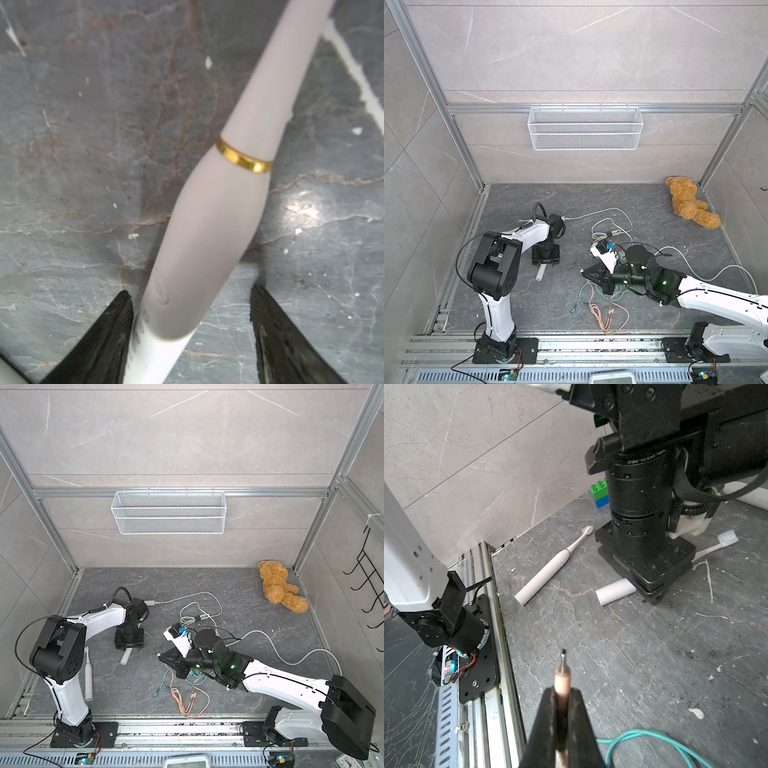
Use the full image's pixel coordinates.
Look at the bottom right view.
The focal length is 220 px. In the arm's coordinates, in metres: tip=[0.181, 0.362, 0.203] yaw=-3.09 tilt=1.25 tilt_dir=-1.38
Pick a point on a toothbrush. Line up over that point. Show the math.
Toothbrush: pixel (615, 592)
Spot straight below the gripper: (565, 699)
Offset right in the image ≈ 0.013 m
Offset up in the image ≈ 0.180 m
Image right, in the arm's axes = (cos(yaw), sin(yaw)) = (cos(-3.09), sin(-3.09)) = (-0.999, -0.052)
Image up, in the arm's axes = (-sin(yaw), cos(yaw)) = (0.052, -0.999)
Move = offset right × image right + offset up × image up = 0.013 × (-0.999, -0.052) + 0.180 × (0.052, -0.999) = (-0.004, -0.180) m
Goal = tip + move = (0.181, 0.362) + (-0.004, -0.180) = (0.177, 0.182) m
Length of the move = √((-0.004)² + (-0.180)²) = 0.180 m
Already lined up (within 0.02 m)? 0.180 ≥ 0.02, so no
